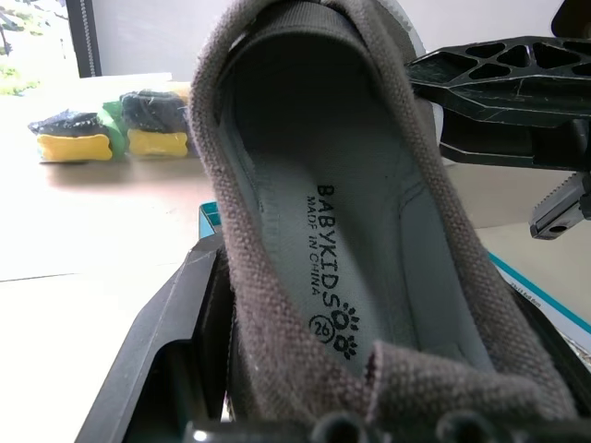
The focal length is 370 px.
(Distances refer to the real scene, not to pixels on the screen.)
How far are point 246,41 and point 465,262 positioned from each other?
58 millimetres

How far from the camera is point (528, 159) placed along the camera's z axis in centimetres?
11.9

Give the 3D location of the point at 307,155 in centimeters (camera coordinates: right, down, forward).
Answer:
(0.4, -2.2, 11.5)

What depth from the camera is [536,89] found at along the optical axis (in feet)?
0.315

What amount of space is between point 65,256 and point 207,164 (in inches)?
11.55

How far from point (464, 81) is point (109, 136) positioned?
1.214 feet

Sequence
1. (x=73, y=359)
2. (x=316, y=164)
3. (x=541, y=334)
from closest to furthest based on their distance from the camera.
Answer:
1. (x=541, y=334)
2. (x=316, y=164)
3. (x=73, y=359)

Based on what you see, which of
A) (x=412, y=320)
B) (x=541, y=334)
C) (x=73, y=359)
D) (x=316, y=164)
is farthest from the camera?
(x=73, y=359)

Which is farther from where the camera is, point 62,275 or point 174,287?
point 62,275

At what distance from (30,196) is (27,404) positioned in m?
0.246

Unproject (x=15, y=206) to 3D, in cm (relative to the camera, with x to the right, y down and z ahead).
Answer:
(-27.0, -1.7, 34.8)

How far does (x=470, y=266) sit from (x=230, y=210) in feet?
0.138

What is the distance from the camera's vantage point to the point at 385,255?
0.107 m

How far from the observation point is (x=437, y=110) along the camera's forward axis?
0.110 m

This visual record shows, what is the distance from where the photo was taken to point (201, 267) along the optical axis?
0.075 meters

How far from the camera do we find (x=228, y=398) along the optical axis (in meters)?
0.063

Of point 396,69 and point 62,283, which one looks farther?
point 62,283

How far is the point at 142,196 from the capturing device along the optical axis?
39.8cm

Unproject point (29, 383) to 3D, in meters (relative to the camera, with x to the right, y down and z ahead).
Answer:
(-0.154, 0.093, 0.208)

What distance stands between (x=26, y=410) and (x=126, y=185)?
267 millimetres

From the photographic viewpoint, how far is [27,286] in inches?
10.49

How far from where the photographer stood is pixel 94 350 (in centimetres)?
23.2

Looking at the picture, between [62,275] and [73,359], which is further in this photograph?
[62,275]
